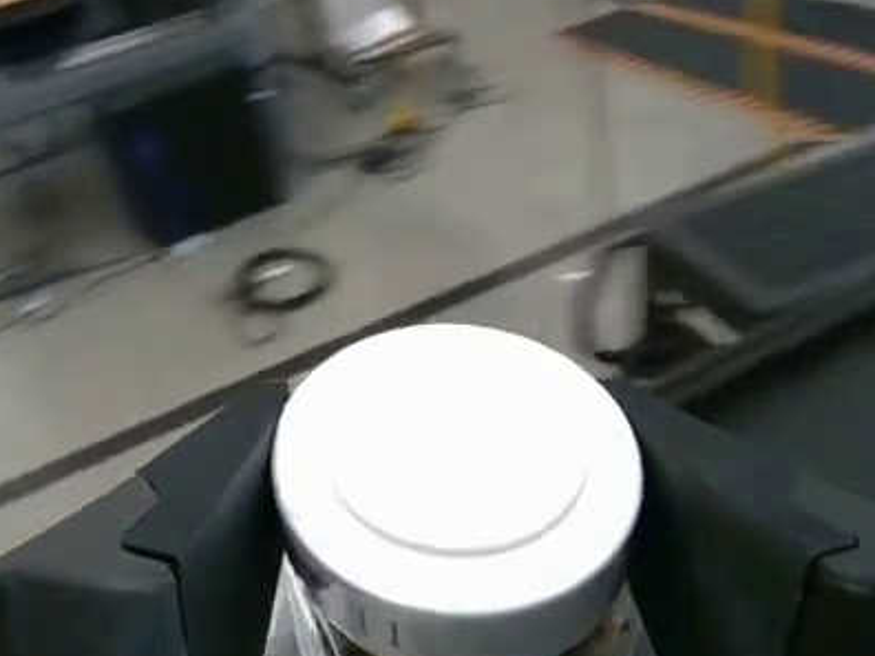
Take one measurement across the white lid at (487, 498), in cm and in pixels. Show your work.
Actual size ≈ 4.2 cm
Endpoints: (277, 498), (639, 498)
Size in pixels = 639 − 277 = 362 px
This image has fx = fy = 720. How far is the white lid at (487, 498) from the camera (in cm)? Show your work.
Distance from the camera = focal length × actual size ÷ size in pixels = 720 × 4.2 ÷ 362 = 8.4 cm
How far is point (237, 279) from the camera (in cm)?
216.9
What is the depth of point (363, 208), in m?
2.376
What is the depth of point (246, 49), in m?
2.343
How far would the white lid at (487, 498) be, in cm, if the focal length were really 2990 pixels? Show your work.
Distance from the camera = focal length × actual size ÷ size in pixels = 2990 × 4.2 ÷ 362 = 34.7 cm
